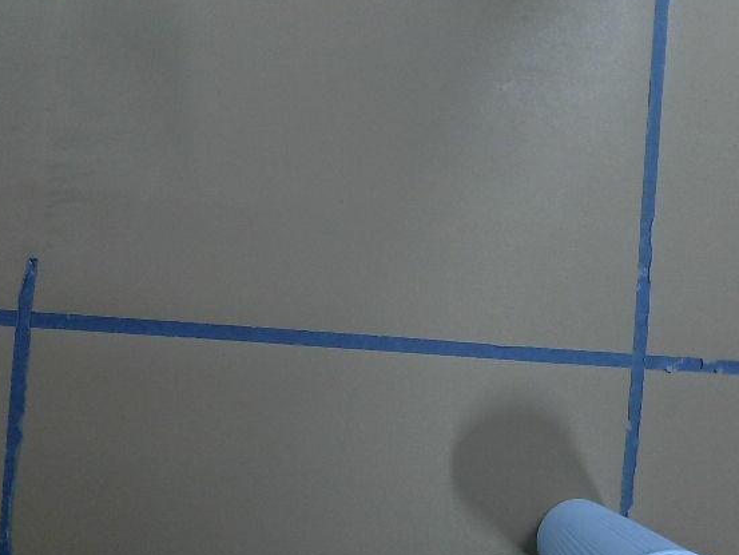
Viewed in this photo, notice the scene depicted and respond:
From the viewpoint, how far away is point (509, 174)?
1.365 feet

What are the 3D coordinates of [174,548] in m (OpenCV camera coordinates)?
(-0.123, 0.171, 0.394)

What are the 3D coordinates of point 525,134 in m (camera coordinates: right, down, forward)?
(0.105, -0.096, 0.417)

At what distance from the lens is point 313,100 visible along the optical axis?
1.308 ft

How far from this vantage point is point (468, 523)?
1.371 ft

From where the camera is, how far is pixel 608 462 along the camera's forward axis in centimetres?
42.9

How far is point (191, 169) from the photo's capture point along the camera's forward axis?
39.0 centimetres

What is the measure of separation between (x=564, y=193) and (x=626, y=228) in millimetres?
50

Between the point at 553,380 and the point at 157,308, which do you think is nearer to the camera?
the point at 157,308

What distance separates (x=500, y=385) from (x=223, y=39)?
0.946 feet

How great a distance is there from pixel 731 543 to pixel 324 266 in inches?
13.69

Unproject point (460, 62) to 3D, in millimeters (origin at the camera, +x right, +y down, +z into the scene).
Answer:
(60, -143, 410)

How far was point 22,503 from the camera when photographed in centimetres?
38.2

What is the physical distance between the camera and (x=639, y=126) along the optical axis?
426 mm

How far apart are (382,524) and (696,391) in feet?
0.774

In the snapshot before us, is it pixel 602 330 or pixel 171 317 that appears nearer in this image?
pixel 171 317

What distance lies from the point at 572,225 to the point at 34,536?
0.398 metres

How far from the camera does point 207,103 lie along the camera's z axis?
391 millimetres

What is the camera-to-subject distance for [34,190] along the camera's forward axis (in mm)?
379

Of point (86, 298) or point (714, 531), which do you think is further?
point (714, 531)

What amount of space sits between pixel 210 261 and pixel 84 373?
0.338 feet
